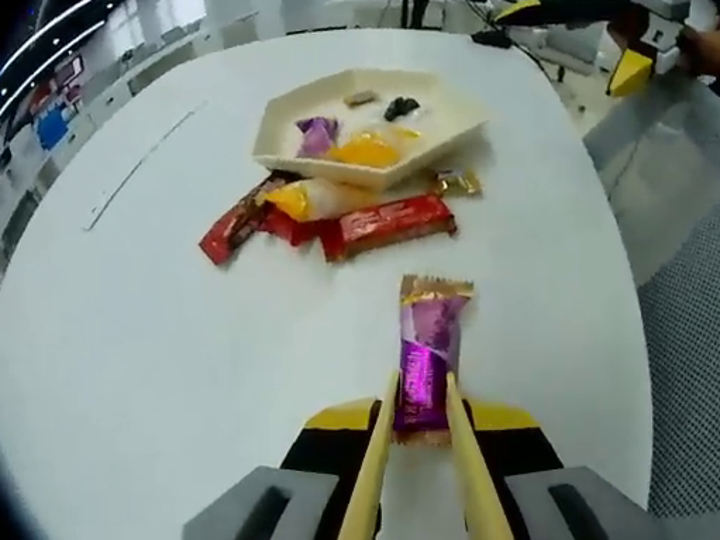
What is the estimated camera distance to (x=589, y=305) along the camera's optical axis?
0.15 m

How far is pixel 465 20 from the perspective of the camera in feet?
5.38

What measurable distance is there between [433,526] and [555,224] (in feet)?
0.71

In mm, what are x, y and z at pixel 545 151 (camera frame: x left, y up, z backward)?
(-181, 122, -239)

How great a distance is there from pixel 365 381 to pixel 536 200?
7.30 inches

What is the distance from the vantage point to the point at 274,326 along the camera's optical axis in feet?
0.56

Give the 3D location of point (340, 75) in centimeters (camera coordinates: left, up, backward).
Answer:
(3.4, 23.1, -30.3)

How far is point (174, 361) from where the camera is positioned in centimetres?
16.4

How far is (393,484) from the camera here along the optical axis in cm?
11.6

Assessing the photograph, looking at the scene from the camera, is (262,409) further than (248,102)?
No

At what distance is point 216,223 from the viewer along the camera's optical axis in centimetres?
20.9

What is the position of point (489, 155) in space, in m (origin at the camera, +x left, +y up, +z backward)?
(-0.114, 0.105, -0.238)

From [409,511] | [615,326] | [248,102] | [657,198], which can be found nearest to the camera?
[409,511]

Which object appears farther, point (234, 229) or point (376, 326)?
point (234, 229)

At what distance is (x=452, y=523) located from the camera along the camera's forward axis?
99mm

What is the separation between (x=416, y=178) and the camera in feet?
0.73

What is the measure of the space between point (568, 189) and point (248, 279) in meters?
0.27

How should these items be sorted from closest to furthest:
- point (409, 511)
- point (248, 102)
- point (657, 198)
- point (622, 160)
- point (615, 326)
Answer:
point (409, 511), point (615, 326), point (657, 198), point (622, 160), point (248, 102)

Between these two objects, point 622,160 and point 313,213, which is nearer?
point 313,213

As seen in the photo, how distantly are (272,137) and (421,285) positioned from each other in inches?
8.07

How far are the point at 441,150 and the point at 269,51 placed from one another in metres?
0.64

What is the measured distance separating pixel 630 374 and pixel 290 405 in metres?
0.20

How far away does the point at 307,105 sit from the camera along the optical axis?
29.9 centimetres
